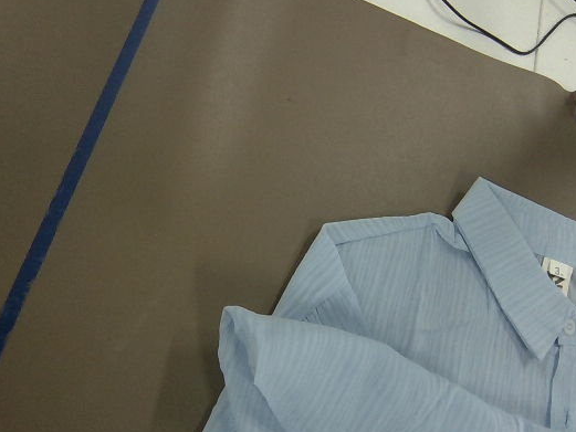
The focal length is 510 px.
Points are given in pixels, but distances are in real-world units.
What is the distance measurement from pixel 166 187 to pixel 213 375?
12.3cm

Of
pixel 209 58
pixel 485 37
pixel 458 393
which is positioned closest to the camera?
pixel 458 393

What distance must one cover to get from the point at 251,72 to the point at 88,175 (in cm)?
14.0

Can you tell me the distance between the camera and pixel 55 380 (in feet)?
0.937

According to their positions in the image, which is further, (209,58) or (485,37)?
(485,37)

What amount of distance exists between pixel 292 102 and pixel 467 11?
0.345 m

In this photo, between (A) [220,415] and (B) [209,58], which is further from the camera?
(B) [209,58]

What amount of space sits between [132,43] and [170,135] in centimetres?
7.3

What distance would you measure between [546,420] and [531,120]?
0.239 m

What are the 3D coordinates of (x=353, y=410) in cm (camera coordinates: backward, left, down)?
(-32.1, -4.0, 12.0)

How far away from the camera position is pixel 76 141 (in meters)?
0.326

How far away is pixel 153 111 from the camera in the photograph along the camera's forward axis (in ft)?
1.139

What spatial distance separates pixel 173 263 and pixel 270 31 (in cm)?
19.5

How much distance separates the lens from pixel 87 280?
0.305 m

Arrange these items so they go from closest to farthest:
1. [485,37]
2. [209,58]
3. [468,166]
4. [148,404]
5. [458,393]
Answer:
[148,404] < [458,393] < [209,58] < [468,166] < [485,37]

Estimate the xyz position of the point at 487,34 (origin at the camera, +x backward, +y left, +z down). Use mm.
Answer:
(-611, -232, -212)

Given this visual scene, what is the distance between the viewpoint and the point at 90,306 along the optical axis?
0.989ft

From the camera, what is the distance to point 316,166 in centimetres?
37.4

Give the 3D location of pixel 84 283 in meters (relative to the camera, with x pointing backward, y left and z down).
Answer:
(-0.304, 0.122, 0.041)

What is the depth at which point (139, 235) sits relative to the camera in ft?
1.056

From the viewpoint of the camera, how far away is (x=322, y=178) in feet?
1.224

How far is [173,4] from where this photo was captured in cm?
37.4
